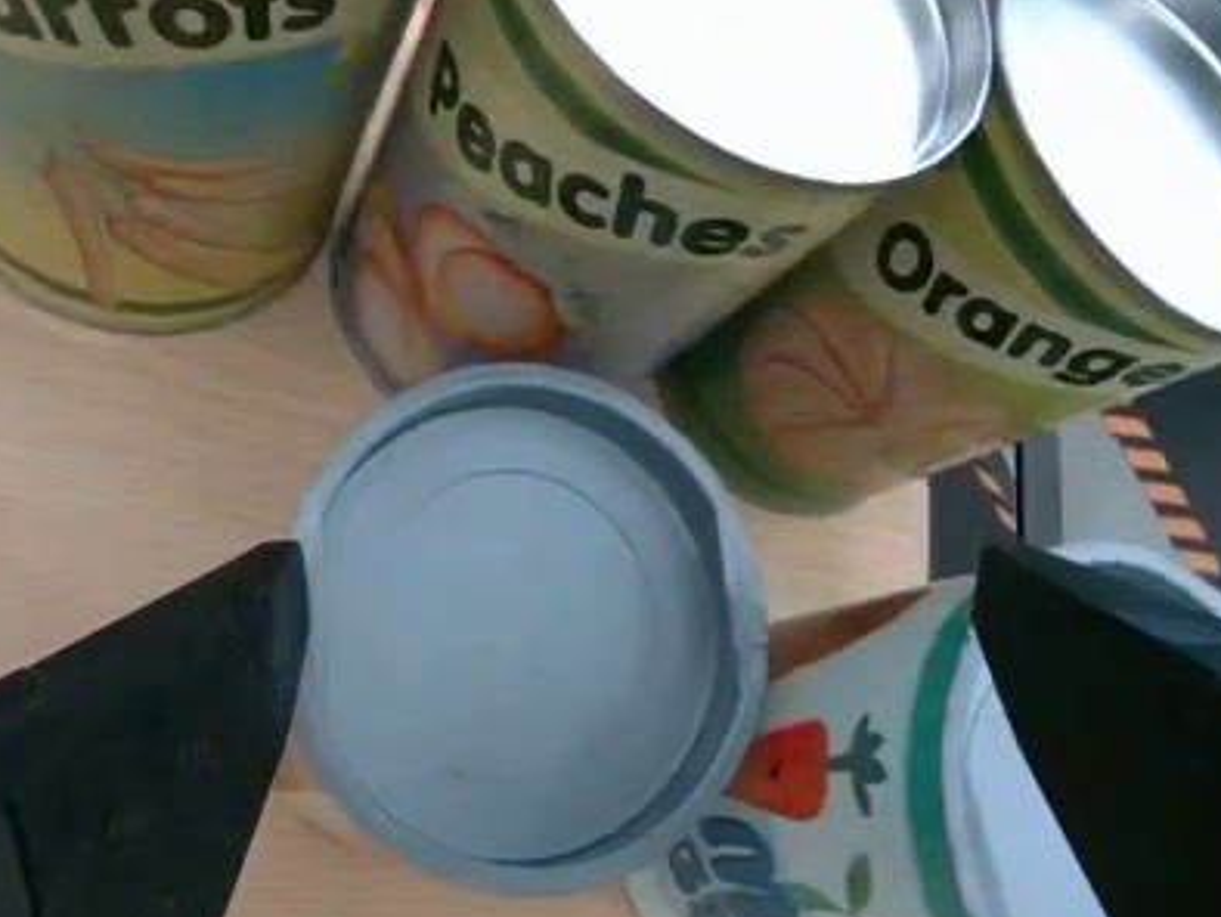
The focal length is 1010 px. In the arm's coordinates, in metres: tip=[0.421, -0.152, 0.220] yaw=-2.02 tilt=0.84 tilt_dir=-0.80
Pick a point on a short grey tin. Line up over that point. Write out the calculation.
Short grey tin: pixel (522, 602)
Where the gripper would land: (576, 619)
Error right in the picture ≈ -0.008 m
Error up in the picture ≈ 0.002 m
Picture right, in the arm's axes = (cos(yaw), sin(yaw)) = (cos(-2.02), sin(-2.02)) = (-0.434, -0.901)
Picture up, in the arm's axes = (-sin(yaw), cos(yaw)) = (0.901, -0.434)
Move = error right × picture right + error up × picture up = -0.008 × (-0.434, -0.901) + 0.002 × (0.901, -0.434) = (0.005, 0.006) m
Target = tip + move = (0.421, -0.152) + (0.005, 0.006) = (0.426, -0.146) m
Distance to move = √(0.005² + 0.006²) = 0.008 m
Lined up to begin with (within 0.02 m)? 0.008 < 0.02, so yes
